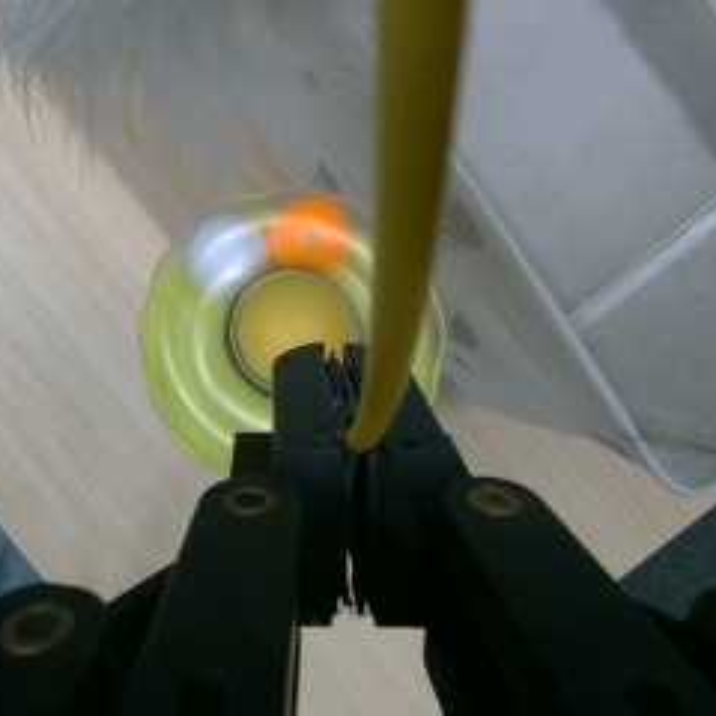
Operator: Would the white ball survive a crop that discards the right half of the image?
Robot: yes
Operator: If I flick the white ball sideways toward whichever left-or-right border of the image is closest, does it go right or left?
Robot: left
